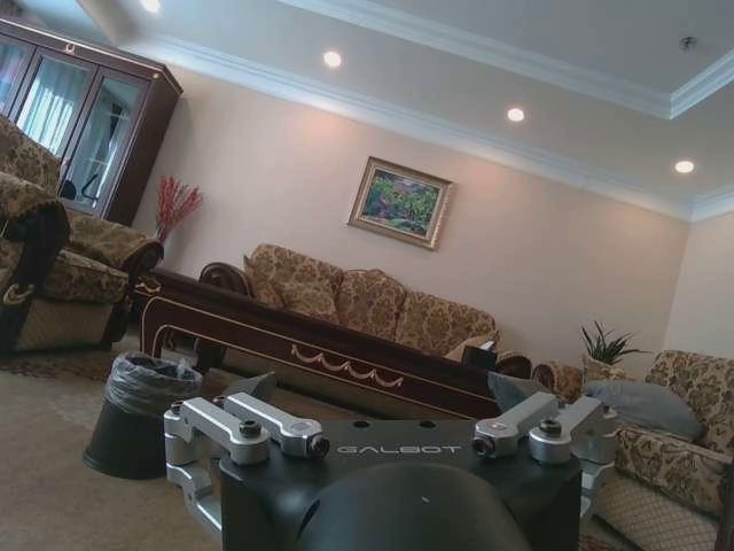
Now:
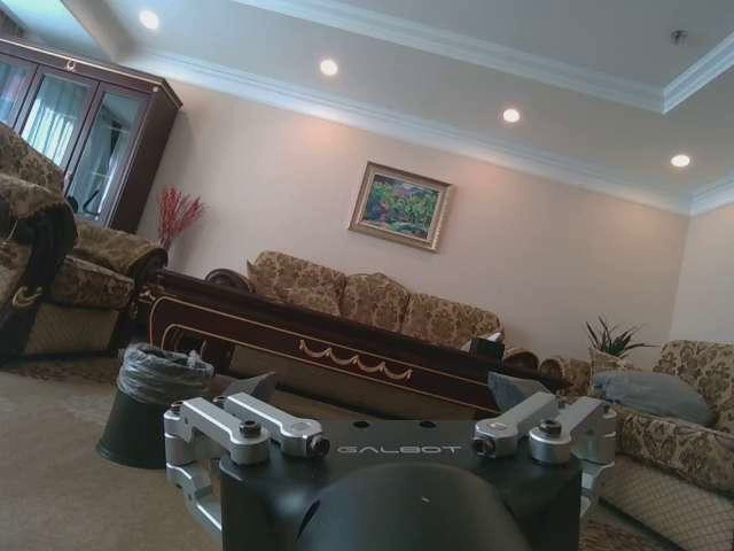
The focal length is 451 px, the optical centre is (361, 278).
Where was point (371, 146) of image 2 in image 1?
[372, 140]
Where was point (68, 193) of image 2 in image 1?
[65, 178]
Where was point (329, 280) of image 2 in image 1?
[326, 276]
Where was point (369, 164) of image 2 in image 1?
[370, 159]
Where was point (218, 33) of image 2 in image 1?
[221, 20]
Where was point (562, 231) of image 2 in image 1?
[562, 233]
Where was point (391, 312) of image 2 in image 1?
[387, 310]
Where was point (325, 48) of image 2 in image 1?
[328, 40]
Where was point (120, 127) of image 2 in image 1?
[120, 112]
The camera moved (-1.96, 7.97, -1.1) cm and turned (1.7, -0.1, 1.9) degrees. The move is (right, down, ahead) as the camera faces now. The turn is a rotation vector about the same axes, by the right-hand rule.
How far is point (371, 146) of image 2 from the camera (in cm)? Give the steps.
In image 1: (372, 140)
Lens distortion: small
Without the rotation = (372, 140) rotated by (-1.7, 0.1, -1.9) degrees = (368, 154)
Disparity in y = 154 − 146 = 8 px, too small to triangulate
Estimated depth ≈ 410.3 cm
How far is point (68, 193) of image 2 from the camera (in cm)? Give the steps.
In image 1: (65, 178)
Lens distortion: small
Without the rotation = (65, 178) rotated by (-1.7, 0.1, -1.9) degrees = (65, 202)
Disparity in y = 202 − 193 = 9 px, too small to triangulate
Estimated depth ≈ 346.5 cm
